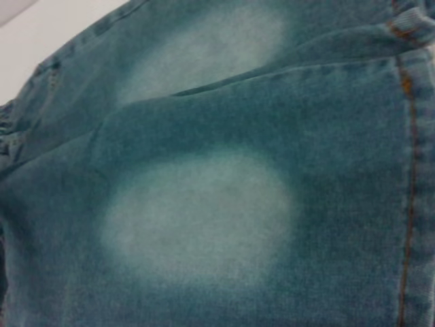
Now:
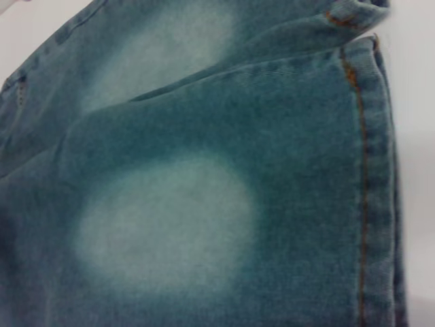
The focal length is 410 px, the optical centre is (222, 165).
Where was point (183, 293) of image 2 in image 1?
[213, 285]
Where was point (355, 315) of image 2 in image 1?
[395, 315]
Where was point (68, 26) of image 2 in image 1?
[108, 18]
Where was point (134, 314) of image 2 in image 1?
[159, 303]
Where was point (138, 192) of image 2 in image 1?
[172, 184]
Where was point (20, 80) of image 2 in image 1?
[53, 67]
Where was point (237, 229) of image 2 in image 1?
[274, 226]
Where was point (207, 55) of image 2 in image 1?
[253, 57]
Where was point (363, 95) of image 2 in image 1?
[416, 103]
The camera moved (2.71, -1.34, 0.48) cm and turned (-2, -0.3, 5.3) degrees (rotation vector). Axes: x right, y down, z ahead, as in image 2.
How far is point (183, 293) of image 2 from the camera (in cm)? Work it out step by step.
Match in image 1: (213, 285)
Lens distortion: small
Without the rotation = (213, 285) rotated by (2, 0.3, -5.3) degrees = (226, 270)
Disparity in x = 226 - 183 = 43 px
Pixels from centre = 226 - 222 = 4 px
Depth = (focal length * move right - pixels from centre * move ahead) / disparity = (410 * 2.71 - 4 * 0.48) / 43 = (1111.1 - 1.92) / 43 = 1109.18 / 43 = 25.8 cm
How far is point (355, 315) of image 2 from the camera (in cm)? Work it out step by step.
Match in image 1: (395, 315)
Lens distortion: small
Without the rotation = (395, 315) rotated by (2, 0.3, -5.3) degrees = (408, 283)
Disparity in x = 408 - 355 = 53 px
Pixels from centre = 408 - 222 = 186 px
Depth = (focal length * move right - pixels from centre * move ahead) / disparity = (410 * 2.71 - 186 * 0.48) / 53 = (1111.1 - 89.28) / 53 = 1021.82 / 53 = 19.3 cm
